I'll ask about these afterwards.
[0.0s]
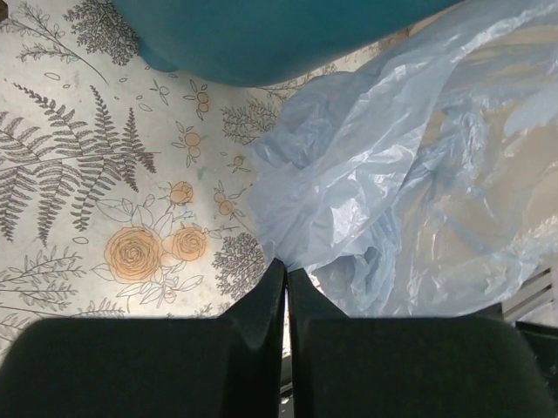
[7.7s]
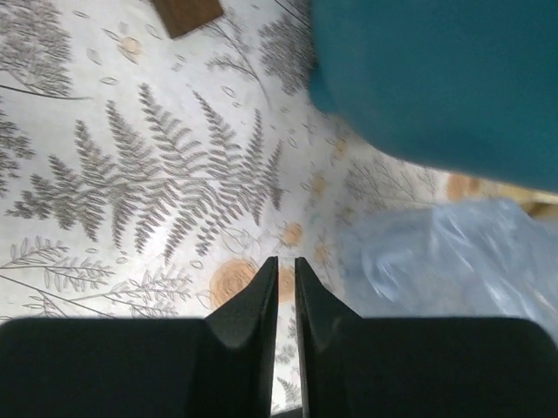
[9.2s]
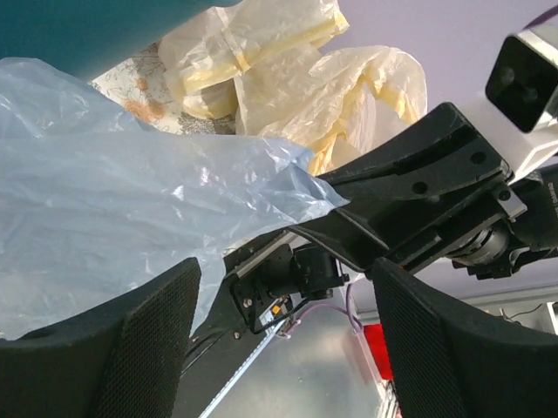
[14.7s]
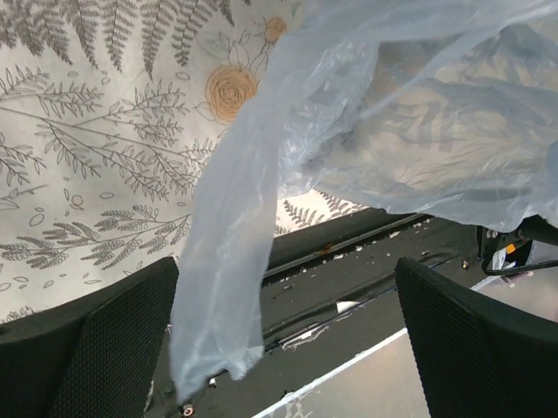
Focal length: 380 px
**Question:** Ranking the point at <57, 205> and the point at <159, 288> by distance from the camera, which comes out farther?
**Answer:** The point at <57, 205>.

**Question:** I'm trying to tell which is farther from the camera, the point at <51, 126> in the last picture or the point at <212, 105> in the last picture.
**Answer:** The point at <212, 105> in the last picture.

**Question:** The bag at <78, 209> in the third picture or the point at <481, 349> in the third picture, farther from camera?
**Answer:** The bag at <78, 209> in the third picture.

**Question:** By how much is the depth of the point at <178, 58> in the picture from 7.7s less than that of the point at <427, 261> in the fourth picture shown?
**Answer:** 21.3cm.

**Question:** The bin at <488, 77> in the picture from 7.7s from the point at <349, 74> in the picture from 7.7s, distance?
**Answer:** 8.4cm.

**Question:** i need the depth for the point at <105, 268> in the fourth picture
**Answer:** 24.4cm.

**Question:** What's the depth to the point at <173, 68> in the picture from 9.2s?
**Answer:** 53.5cm.

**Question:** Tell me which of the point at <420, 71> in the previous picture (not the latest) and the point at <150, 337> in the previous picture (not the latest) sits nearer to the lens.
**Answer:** The point at <150, 337> in the previous picture (not the latest).

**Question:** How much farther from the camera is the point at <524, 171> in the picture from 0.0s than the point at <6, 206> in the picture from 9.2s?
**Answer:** 4.3cm.

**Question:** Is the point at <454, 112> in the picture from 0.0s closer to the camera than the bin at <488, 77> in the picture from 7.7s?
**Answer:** Nope.

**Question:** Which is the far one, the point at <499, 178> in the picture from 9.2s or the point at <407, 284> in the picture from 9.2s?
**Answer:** The point at <499, 178> in the picture from 9.2s.

